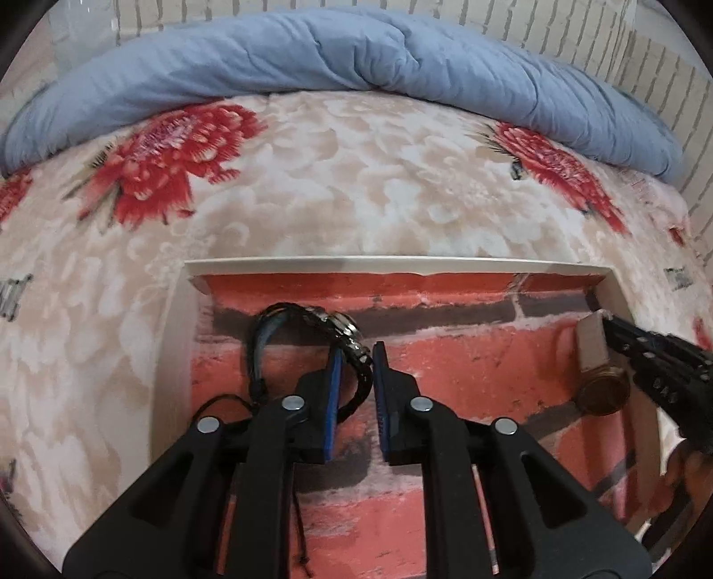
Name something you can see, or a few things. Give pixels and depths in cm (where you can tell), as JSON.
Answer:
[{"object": "bed", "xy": [356, 187], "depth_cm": 21.7}, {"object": "shallow box", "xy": [401, 263], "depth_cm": 14.3}, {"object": "black bracelet", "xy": [267, 338]}]

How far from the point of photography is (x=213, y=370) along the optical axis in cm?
12.4

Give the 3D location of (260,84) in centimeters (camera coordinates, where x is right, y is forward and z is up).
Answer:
(-14.2, 31.0, 29.4)

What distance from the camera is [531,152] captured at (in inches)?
13.13

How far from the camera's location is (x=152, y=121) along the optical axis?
0.28 meters

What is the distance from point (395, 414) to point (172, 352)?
4.09 inches

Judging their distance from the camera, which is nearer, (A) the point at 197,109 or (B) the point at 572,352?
(B) the point at 572,352

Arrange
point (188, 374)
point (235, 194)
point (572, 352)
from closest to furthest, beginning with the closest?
point (188, 374) → point (572, 352) → point (235, 194)

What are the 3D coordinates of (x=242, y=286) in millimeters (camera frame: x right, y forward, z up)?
(-61, 139, -2)

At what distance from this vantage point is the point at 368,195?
212mm

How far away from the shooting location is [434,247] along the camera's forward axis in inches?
7.50

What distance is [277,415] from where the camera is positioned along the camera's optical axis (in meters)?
0.07

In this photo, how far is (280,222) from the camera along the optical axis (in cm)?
18.8

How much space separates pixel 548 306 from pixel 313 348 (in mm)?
173

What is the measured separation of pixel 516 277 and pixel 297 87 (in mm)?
387

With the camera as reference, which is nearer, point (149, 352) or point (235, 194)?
point (149, 352)

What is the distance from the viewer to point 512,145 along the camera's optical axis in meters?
0.33

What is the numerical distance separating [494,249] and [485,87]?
1.115ft
